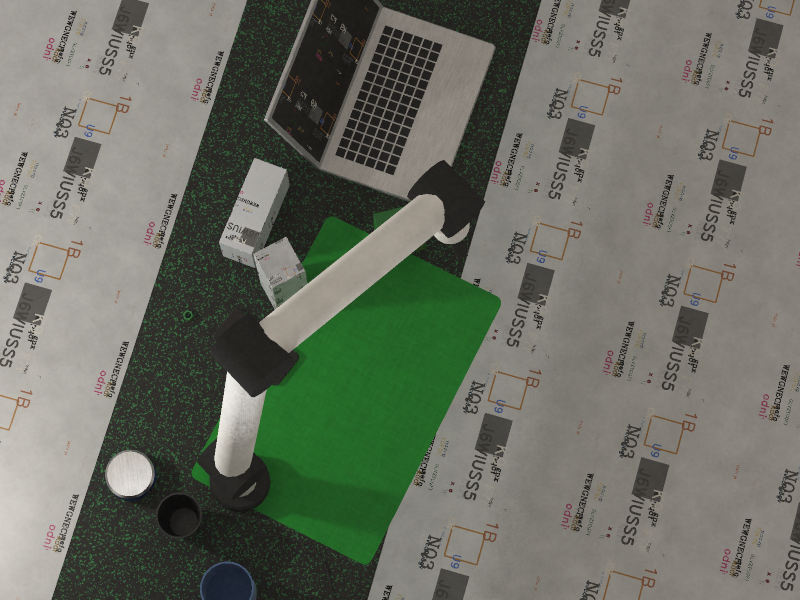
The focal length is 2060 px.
The estimated depth of the cup at [179, 515] from the camera is 11.7 feet.
From the viewpoint of this photo, the surface at [267, 482] is 11.6 feet away.
Of the can at [130, 475] and the surface at [322, 300], nearest the camera position is the surface at [322, 300].
